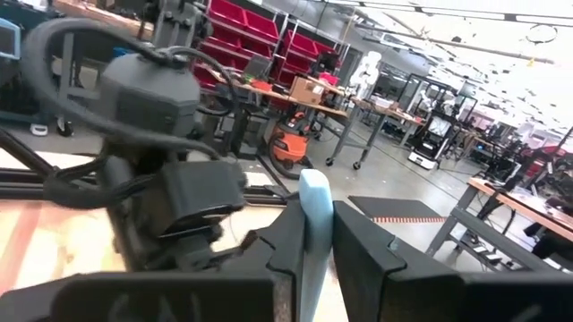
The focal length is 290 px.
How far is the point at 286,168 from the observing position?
317.6 centimetres

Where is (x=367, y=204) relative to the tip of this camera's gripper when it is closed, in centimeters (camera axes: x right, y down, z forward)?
(85.0, 43.7, 301.1)

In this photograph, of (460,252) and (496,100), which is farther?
(496,100)

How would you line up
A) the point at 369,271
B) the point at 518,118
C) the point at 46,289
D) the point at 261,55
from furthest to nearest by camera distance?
the point at 518,118, the point at 261,55, the point at 46,289, the point at 369,271

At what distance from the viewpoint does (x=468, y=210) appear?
97.29 inches

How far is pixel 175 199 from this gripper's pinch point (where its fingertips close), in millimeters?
99

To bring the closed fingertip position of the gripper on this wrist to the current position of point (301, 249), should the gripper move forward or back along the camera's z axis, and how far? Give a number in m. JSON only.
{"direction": "back", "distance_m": 0.033}

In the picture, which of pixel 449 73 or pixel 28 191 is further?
pixel 449 73

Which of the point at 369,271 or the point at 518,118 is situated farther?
the point at 518,118

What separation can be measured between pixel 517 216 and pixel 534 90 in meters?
3.49

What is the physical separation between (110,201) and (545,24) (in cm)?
570.2

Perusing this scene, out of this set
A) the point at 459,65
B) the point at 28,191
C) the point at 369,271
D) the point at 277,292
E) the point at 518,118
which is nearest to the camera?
the point at 277,292

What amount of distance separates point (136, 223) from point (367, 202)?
3.15m

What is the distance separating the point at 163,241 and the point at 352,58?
5.54 m

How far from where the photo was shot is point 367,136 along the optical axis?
15.231 ft

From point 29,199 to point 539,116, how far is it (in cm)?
657.1

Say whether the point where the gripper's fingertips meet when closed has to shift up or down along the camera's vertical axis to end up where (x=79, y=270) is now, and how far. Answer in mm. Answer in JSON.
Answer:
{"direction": "down", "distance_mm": 143}

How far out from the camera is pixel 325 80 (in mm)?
4018

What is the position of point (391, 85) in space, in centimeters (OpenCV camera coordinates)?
(206.3, -151.7, 573.1)

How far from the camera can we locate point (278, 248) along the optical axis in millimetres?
68

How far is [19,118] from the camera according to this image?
78.51 inches

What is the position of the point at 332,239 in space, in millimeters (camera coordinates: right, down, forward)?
(15, 26, 97)

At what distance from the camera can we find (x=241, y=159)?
304.5cm

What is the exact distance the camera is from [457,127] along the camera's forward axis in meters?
5.50

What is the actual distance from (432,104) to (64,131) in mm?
5741

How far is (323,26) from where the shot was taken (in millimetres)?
5087

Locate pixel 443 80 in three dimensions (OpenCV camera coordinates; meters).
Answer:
(3.068, -1.612, 5.670)
